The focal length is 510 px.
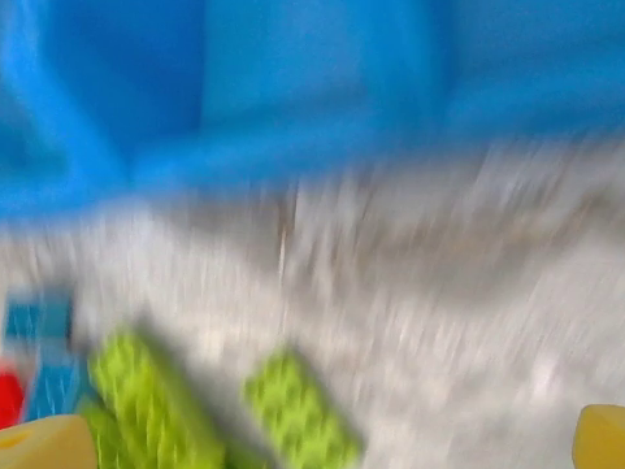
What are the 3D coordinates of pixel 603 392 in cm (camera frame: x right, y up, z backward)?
(11.7, -6.4, -19.8)

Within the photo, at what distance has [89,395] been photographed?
283 millimetres

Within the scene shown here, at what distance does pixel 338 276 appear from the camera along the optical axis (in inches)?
10.13

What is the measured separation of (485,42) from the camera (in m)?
0.25

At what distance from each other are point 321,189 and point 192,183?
0.07m

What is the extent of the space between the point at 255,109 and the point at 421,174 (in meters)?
0.11

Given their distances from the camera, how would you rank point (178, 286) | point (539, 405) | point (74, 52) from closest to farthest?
point (539, 405) → point (74, 52) → point (178, 286)

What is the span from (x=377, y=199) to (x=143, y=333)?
157 millimetres

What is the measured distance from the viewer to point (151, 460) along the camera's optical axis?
0.814ft

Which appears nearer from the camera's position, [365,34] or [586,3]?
[365,34]

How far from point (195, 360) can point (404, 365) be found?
117 mm

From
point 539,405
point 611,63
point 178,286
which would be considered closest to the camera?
point 611,63

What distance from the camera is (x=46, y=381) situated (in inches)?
11.35

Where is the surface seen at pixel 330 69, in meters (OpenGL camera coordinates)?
(0.010, 0.092, -0.284)

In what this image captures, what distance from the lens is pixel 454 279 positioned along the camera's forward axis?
233 millimetres

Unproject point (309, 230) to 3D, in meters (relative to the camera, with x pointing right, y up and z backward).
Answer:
(-0.001, 0.002, -0.270)

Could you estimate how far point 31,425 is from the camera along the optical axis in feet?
0.28

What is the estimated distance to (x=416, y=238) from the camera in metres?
0.24

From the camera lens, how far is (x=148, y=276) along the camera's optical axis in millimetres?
307

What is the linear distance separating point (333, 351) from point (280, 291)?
0.04 m

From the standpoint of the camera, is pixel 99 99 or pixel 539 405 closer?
pixel 539 405

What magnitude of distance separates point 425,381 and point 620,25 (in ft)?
0.61

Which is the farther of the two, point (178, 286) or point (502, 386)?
point (178, 286)
